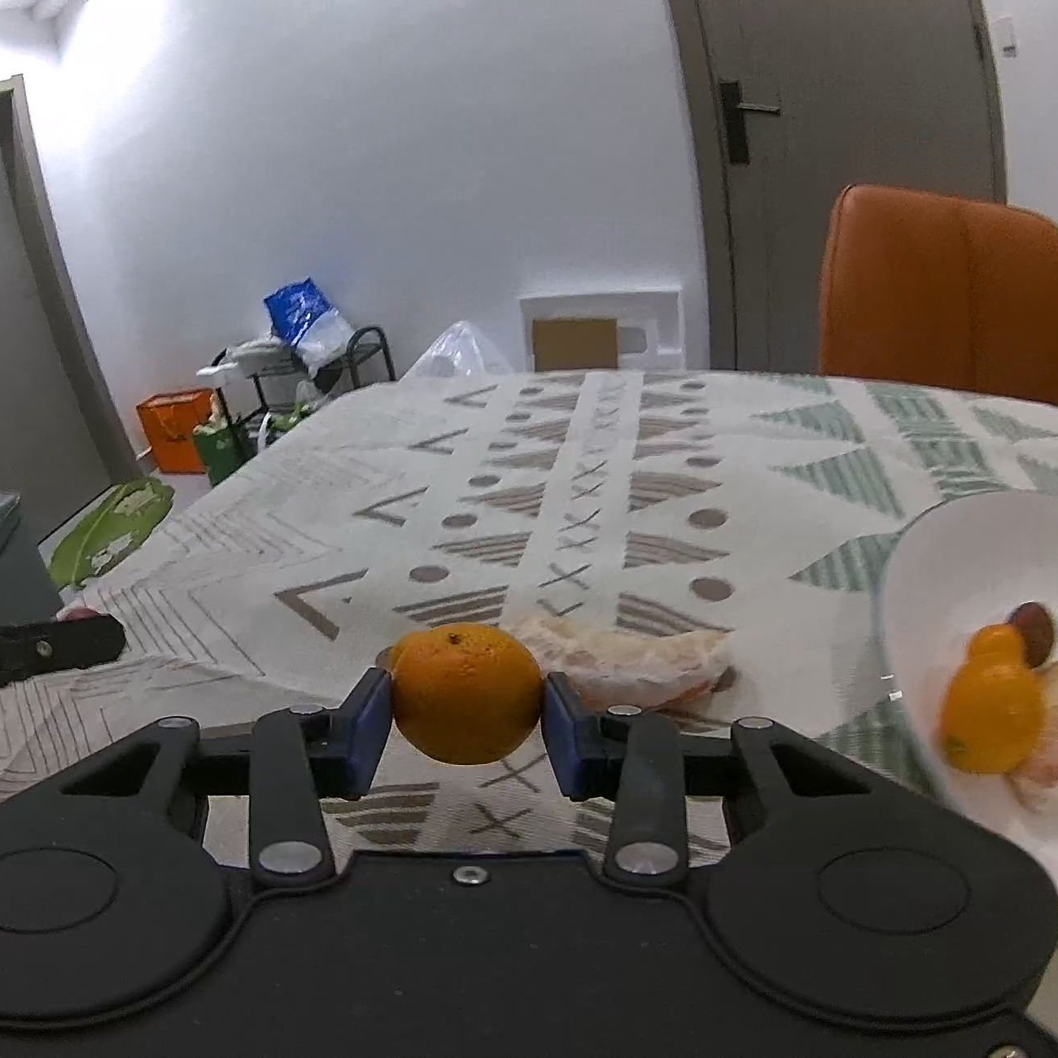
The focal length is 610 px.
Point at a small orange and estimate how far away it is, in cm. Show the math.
Position in the image: (468, 688)
Edge pixels: (466, 623), (466, 764)
Span in the image = 764 - 623 = 141 px
Physical span ≈ 3.0 cm
Distance from the camera = focal length · physical span / span in the image = 610 · 3.0 / 141 = 13.0 cm
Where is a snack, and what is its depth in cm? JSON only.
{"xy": [608, 666], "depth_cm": 19.8}
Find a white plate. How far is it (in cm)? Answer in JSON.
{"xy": [979, 556], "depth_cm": 18.6}
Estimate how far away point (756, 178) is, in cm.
121.3
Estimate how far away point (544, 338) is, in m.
1.642
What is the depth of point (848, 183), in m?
1.114
